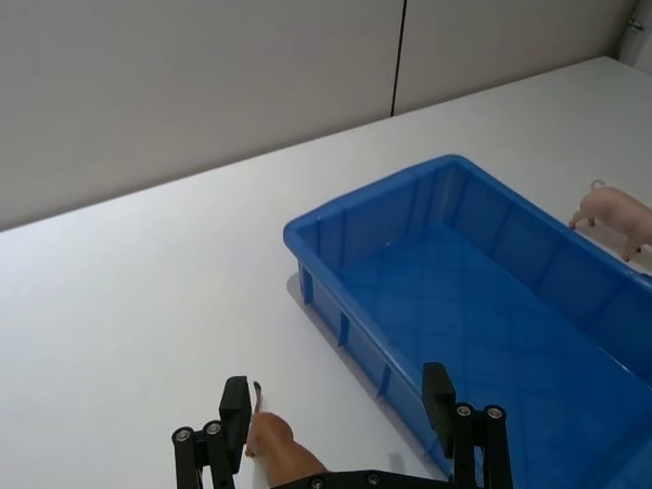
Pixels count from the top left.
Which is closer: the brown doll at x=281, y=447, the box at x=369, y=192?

brown doll

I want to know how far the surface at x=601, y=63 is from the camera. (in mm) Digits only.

672

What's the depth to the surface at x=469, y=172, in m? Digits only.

0.350

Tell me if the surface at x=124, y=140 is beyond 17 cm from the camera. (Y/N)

Y

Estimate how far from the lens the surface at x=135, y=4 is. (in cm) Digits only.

33.2

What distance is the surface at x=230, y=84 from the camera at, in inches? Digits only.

16.3

